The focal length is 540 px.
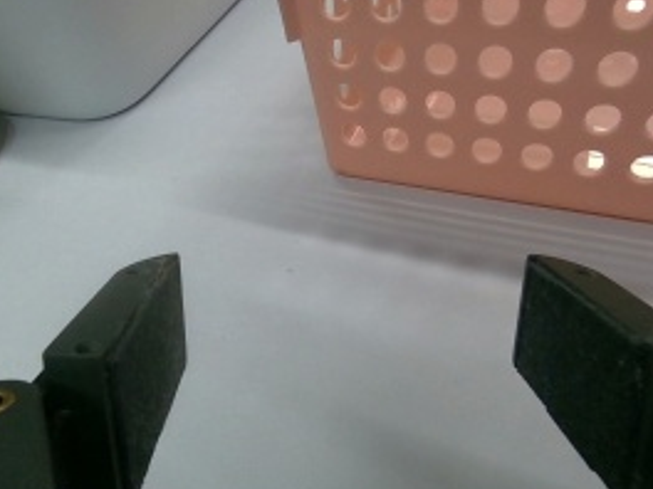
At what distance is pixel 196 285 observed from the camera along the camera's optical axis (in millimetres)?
181

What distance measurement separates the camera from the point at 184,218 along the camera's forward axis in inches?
8.05

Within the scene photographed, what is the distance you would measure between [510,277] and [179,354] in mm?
109

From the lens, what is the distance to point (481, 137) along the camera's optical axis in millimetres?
170

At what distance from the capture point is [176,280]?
3.83 inches

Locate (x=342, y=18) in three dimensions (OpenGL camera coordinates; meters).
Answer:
(0.004, 0.065, -0.156)

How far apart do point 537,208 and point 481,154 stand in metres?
0.029

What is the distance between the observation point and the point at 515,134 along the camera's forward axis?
165 millimetres

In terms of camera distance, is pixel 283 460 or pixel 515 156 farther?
pixel 515 156

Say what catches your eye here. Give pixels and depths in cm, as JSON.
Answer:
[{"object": "pink perforated basket", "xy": [575, 87], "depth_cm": 14.7}]

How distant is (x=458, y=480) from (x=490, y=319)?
48 millimetres

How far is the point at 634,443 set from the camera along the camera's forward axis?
7.0 cm

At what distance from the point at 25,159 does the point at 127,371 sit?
0.219m

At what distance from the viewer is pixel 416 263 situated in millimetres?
175

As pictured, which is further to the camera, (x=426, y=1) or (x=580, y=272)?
(x=426, y=1)

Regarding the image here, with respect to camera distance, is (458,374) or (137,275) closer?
(137,275)

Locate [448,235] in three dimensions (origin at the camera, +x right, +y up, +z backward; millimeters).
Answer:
(41, 3, -181)

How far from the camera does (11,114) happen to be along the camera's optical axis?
276mm
